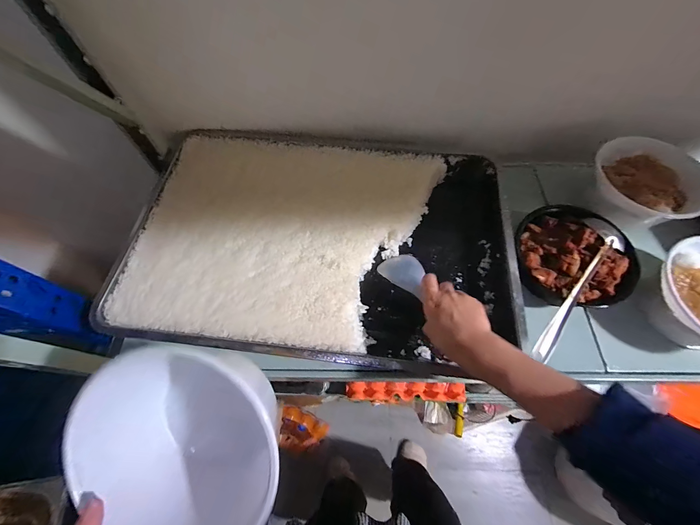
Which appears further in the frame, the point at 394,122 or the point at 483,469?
the point at 483,469

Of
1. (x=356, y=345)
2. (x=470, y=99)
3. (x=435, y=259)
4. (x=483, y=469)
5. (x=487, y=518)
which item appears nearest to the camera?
(x=356, y=345)

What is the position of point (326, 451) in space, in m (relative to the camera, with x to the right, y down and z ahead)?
(-0.099, 0.817, 1.292)

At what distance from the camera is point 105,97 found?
44.9 centimetres

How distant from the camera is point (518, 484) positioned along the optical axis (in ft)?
3.848

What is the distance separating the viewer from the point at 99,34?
413 millimetres

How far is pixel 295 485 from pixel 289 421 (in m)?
0.310

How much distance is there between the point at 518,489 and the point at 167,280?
1443mm

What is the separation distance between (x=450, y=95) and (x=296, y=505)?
1510 millimetres

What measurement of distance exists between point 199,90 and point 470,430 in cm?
152.7

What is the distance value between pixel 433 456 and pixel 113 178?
1.668m

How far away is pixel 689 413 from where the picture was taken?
812mm

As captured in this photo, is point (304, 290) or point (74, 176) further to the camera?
point (74, 176)

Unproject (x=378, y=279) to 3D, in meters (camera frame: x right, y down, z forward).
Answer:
(0.046, 0.027, 0.479)

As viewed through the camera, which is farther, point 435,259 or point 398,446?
point 398,446

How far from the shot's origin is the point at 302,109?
62.6cm

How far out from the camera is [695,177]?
0.503 meters

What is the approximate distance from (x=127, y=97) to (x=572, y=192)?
816 mm

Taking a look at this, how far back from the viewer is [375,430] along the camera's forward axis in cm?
131.8

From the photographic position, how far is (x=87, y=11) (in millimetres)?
389

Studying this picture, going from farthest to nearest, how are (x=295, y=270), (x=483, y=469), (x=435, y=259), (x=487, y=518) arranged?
(x=483, y=469), (x=487, y=518), (x=435, y=259), (x=295, y=270)

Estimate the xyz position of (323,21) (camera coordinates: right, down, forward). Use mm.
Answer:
(-47, -431, 536)

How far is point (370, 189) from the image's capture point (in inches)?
20.51
